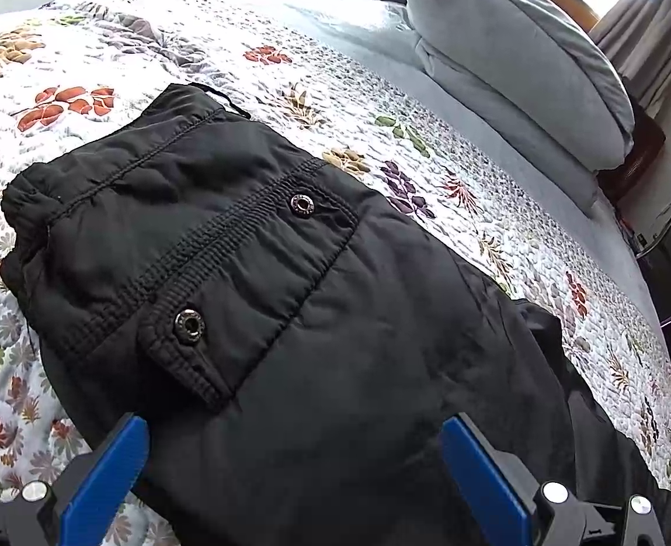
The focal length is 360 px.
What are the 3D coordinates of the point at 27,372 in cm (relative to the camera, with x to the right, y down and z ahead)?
(-11.8, 3.4, 9.6)

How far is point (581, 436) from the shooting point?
0.681ft

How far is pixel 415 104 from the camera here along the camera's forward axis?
59.3 centimetres

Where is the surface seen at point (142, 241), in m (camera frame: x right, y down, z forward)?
(-0.066, -0.013, 0.112)

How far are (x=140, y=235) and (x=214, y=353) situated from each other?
0.05m

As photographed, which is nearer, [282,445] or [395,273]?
[282,445]

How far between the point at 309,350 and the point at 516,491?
0.09 meters

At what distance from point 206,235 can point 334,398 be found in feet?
0.26

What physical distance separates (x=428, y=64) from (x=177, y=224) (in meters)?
0.93

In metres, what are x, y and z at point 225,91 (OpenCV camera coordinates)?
(-0.098, -0.176, 0.299)

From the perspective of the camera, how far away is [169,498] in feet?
0.28

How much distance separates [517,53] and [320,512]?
3.054 feet

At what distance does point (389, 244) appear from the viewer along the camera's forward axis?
0.18m

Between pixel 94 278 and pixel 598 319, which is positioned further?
pixel 598 319

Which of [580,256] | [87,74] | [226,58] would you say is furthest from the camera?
[580,256]

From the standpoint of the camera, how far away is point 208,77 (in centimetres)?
30.4

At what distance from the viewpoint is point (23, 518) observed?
0.125 ft

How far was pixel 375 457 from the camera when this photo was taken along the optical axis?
11.7 centimetres

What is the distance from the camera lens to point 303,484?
102mm

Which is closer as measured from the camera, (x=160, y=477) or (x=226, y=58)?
(x=160, y=477)

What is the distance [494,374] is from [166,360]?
0.534 feet

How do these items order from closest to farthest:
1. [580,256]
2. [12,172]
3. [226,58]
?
[12,172], [226,58], [580,256]

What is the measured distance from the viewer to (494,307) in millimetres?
218
